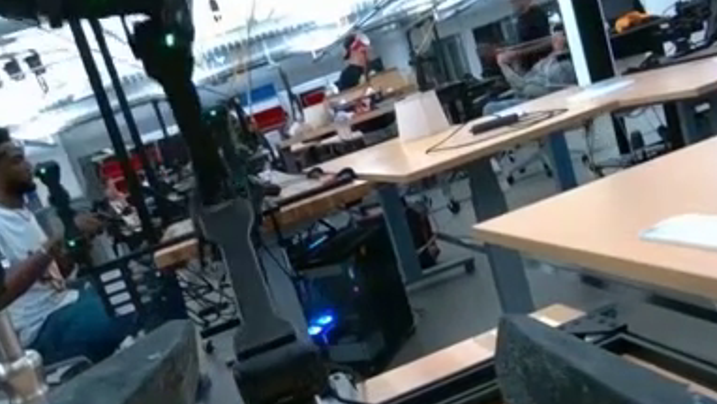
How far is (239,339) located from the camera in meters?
0.590

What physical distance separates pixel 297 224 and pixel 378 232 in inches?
32.67

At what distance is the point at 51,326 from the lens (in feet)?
6.885

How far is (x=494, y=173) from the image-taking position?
2.118 m

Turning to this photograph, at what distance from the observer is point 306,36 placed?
5.008m

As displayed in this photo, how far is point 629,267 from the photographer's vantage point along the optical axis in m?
0.764

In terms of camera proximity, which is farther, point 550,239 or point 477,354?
point 550,239

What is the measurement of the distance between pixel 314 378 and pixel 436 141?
6.262 feet

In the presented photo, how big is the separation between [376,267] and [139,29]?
2.140m

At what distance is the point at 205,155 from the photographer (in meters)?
0.712

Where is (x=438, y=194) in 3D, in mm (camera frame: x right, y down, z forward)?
(500, -43, 4011)

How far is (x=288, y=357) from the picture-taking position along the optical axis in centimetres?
57.9

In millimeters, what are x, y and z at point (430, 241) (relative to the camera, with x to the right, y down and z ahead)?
(399, 227, 3509)

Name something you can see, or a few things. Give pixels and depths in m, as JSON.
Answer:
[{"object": "person", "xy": [14, 235], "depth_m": 2.086}]

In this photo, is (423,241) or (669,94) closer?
(669,94)

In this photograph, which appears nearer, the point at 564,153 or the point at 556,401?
the point at 556,401

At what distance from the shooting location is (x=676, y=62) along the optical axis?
3030mm

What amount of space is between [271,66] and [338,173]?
2.861m
